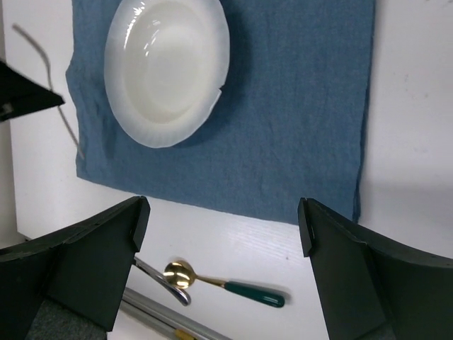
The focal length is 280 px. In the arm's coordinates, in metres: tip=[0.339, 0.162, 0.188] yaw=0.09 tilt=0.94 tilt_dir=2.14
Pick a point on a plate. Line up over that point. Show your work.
Plate: at (167, 56)
Going straight down, the gripper lands at: (312, 176)
Error right in the picture ≈ -0.192 m
Error up in the picture ≈ 0.150 m
Picture right, in the arm's axes = (cos(yaw), sin(yaw)) = (cos(0.09), sin(0.09)) = (0.996, 0.090)
Picture up, in the arm's axes = (-sin(yaw), cos(yaw)) = (-0.090, 0.996)
Move = error right * picture right + error up * picture up = -0.192 * (0.996, 0.090) + 0.150 * (-0.090, 0.996) = (-0.205, 0.132) m
Goal = tip + move = (0.339, 0.162) + (-0.205, 0.132) = (0.134, 0.294) m
Distance to move = sqrt((-0.205)^2 + 0.132^2) = 0.244 m
Lined up before moving (within 0.02 m)? 0.244 >= 0.02, so no
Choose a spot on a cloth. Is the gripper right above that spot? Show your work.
Cloth: at (280, 138)
Going straight down, the gripper lands at: (312, 176)
Error right in the picture ≈ -0.036 m
Error up in the picture ≈ 0.040 m
Picture right, in the arm's axes = (cos(yaw), sin(yaw)) = (cos(0.09), sin(0.09)) = (0.996, 0.090)
Picture up, in the arm's axes = (-sin(yaw), cos(yaw)) = (-0.090, 0.996)
Move = error right * picture right + error up * picture up = -0.036 * (0.996, 0.090) + 0.040 * (-0.090, 0.996) = (-0.039, 0.037) m
Goal = tip + move = (0.339, 0.162) + (-0.039, 0.037) = (0.300, 0.199) m
Distance to move = sqrt((-0.039)^2 + 0.037^2) = 0.054 m
Lined up (within 0.02 m)? 0.054 >= 0.02, so no
